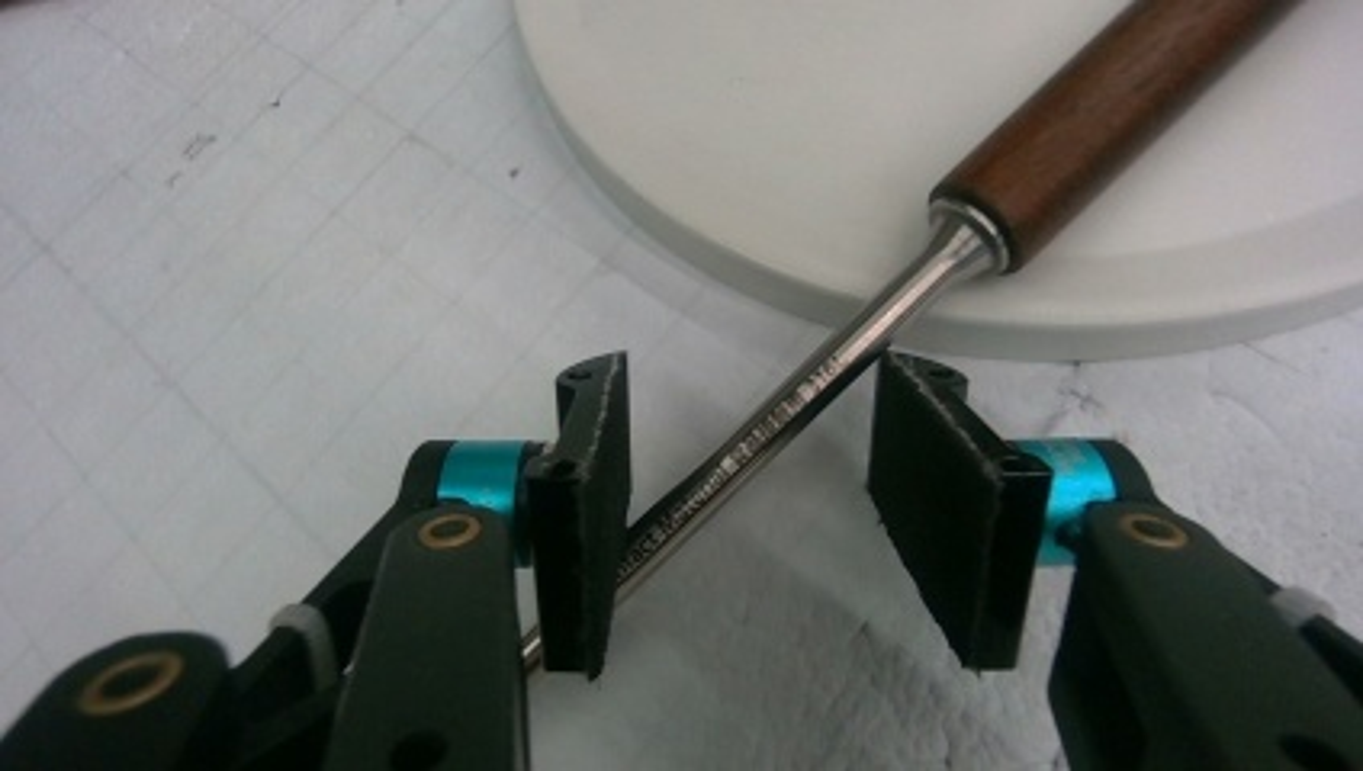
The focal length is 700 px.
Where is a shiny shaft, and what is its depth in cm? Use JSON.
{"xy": [962, 252], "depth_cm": 9.9}
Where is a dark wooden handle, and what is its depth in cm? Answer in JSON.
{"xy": [1043, 165], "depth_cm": 9.6}
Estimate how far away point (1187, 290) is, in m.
0.097
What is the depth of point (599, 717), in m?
0.103
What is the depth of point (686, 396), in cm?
11.8
